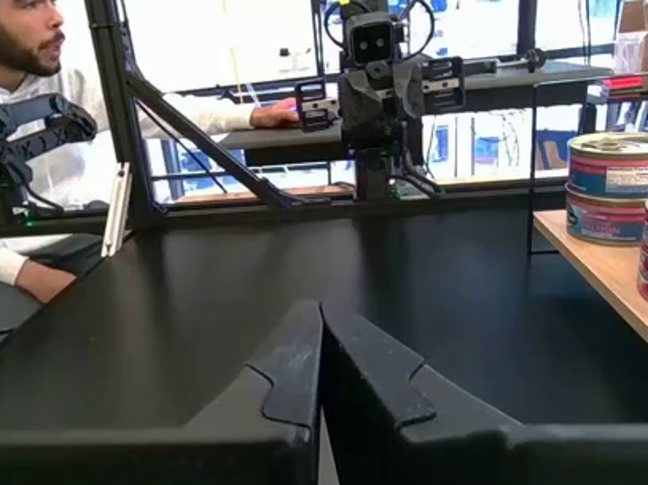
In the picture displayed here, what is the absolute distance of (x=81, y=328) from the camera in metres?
0.492

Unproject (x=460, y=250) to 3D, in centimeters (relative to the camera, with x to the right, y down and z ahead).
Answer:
(15.3, 0.9, 60.1)

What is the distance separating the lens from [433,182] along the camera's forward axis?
2.471 feet

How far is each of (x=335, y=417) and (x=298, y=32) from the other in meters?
2.217

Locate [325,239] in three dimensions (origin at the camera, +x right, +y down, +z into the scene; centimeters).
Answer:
(0.1, -0.4, 67.1)

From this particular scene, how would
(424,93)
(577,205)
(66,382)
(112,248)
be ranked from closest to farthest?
(66,382)
(577,205)
(424,93)
(112,248)

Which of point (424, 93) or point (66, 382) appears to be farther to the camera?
point (424, 93)

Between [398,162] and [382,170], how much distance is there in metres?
0.029

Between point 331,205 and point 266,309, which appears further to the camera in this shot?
point 331,205

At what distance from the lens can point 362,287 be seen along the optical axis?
1.739 ft

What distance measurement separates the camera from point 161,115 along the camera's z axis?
732 mm

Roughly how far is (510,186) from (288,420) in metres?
0.761

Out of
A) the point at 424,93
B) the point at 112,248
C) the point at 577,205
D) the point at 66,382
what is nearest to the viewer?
the point at 66,382

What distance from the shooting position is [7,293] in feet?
2.139

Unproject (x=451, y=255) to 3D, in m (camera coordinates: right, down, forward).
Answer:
(0.140, 0.014, 0.593)

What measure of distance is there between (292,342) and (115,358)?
15.83 inches

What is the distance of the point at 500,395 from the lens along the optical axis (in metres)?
0.363

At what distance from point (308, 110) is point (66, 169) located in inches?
16.56

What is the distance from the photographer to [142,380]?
40.2cm

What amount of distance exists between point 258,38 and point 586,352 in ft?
6.546

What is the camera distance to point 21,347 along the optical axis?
0.466m

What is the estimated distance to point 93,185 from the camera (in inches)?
31.01

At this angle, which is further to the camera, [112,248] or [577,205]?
[112,248]
